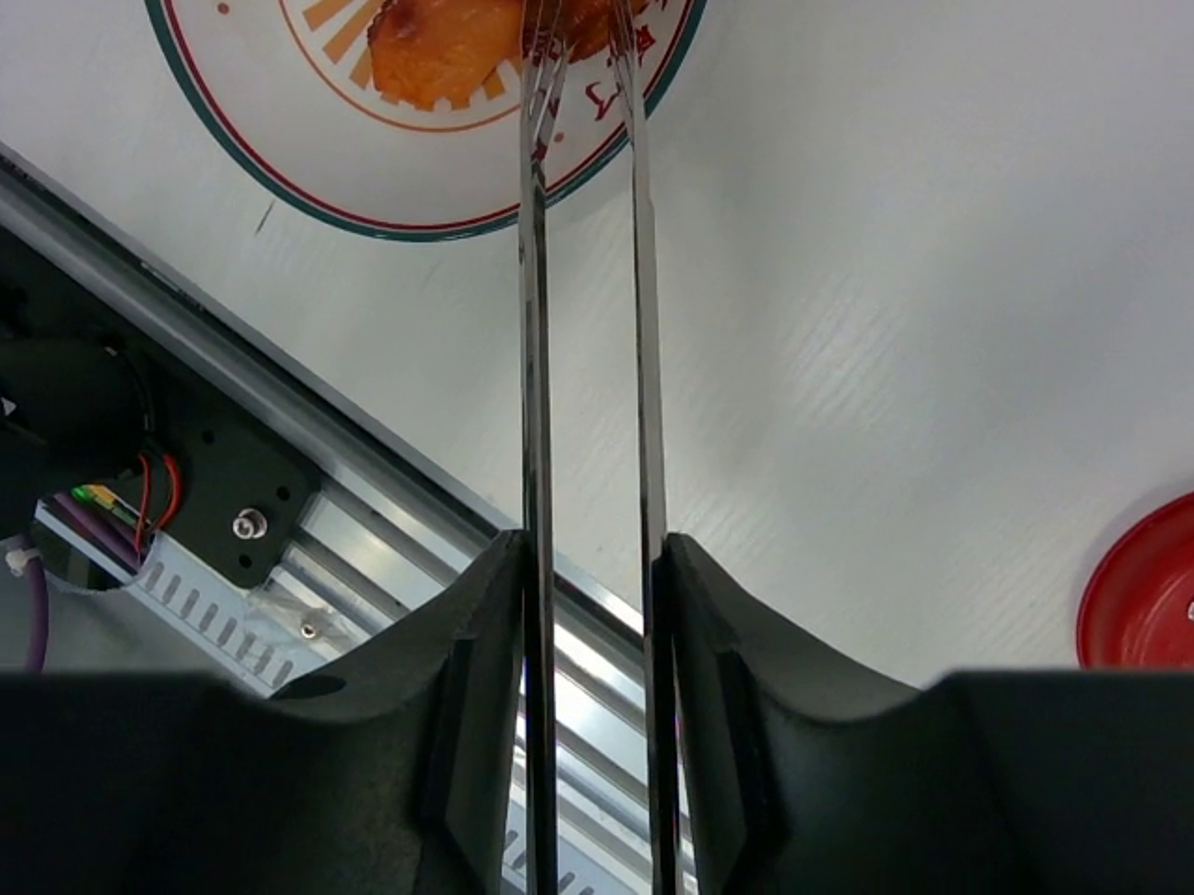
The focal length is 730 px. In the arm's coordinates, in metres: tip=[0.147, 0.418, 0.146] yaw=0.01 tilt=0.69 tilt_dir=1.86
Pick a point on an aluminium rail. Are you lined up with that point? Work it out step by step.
Aluminium rail: pixel (359, 537)
Spot straight below the gripper: (679, 434)
Error right in the image ≈ -0.138 m
Error up in the image ≈ -0.050 m
Image right, in the arm's axes = (cos(yaw), sin(yaw)) = (cos(0.01), sin(0.01)) = (1.000, 0.010)
Image up, in the arm's axes = (-sin(yaw), cos(yaw)) = (-0.010, 1.000)
Move = error right × image right + error up × image up = -0.138 × (1.000, 0.010) + (-0.050) × (-0.010, 1.000) = (-0.138, -0.051) m
Goal = tip + move = (0.147, 0.418) + (-0.138, -0.051) = (0.009, 0.367) m
Length of the move = √((-0.138)² + (-0.051)²) = 0.147 m
Lined up (within 0.02 m)? 0.147 ≥ 0.02, so no
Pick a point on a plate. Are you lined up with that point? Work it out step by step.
Plate: pixel (448, 219)
Spot straight below the gripper: (679, 434)
Error right in the image ≈ -0.077 m
Error up in the image ≈ 0.078 m
Image right, in the arm's axes = (cos(yaw), sin(yaw)) = (cos(0.01), sin(0.01)) = (1.000, 0.010)
Image up, in the arm's axes = (-sin(yaw), cos(yaw)) = (-0.010, 1.000)
Move = error right × image right + error up × image up = -0.077 × (1.000, 0.010) + 0.078 × (-0.010, 1.000) = (-0.078, 0.077) m
Goal = tip + move = (0.147, 0.418) + (-0.078, 0.077) = (0.069, 0.495) m
Length of the move = √((-0.078)² + 0.077²) = 0.110 m
Lined up (within 0.02 m)? 0.110 ≥ 0.02, so no
